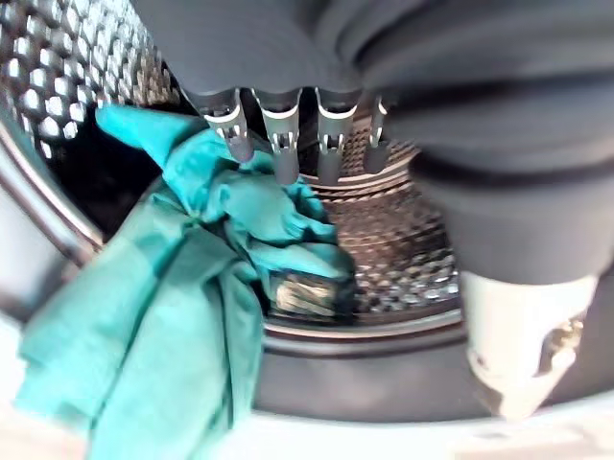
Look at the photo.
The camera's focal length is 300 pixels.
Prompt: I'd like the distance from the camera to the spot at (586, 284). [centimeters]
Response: 6.6

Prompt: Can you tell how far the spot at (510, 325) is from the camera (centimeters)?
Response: 7.7

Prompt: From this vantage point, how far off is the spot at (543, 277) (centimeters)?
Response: 6.4

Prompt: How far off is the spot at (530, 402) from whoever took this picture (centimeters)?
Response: 9.8

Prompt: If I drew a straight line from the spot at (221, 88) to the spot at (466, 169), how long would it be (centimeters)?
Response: 6.3

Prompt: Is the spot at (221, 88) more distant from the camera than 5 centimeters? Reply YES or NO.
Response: YES

